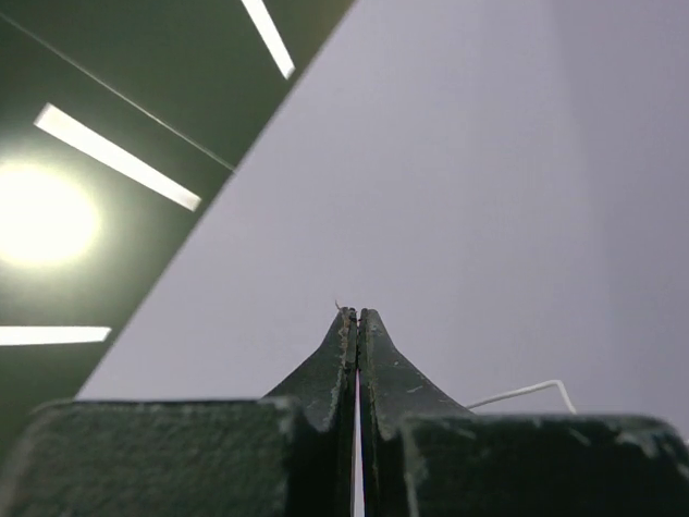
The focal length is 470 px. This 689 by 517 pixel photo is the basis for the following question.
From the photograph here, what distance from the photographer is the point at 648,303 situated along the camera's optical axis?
0.561 metres

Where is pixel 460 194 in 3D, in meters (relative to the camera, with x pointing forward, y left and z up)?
(0.608, -0.152, 0.084)

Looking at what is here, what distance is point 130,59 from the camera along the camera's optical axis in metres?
1.588

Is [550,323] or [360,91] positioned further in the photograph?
[360,91]

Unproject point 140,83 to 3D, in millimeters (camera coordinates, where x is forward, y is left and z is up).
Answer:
(1652, 708, 611)

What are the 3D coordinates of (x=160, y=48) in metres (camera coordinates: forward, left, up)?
(1.644, 0.638, 0.730)

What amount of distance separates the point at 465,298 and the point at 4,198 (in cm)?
153.4

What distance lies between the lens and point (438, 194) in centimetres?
61.3

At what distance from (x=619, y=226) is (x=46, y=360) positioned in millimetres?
1981

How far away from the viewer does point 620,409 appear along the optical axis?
0.555 m

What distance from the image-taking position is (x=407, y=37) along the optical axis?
2.106 feet

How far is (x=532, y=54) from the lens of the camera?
2.006 feet

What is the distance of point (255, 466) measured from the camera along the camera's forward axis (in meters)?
0.031

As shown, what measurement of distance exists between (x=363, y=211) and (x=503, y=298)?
21.3cm

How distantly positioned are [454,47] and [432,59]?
33 millimetres

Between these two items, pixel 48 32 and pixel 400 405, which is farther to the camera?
pixel 48 32

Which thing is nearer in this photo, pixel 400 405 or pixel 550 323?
pixel 400 405

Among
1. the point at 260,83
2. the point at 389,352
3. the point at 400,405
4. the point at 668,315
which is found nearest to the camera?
the point at 400,405

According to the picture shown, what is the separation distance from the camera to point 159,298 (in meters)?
0.658

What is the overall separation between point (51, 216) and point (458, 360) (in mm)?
1557

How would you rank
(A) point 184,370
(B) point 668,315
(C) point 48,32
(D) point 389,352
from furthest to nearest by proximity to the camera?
(C) point 48,32 → (A) point 184,370 → (B) point 668,315 → (D) point 389,352

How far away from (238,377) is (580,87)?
1.925ft

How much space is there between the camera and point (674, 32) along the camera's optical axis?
1.915 feet
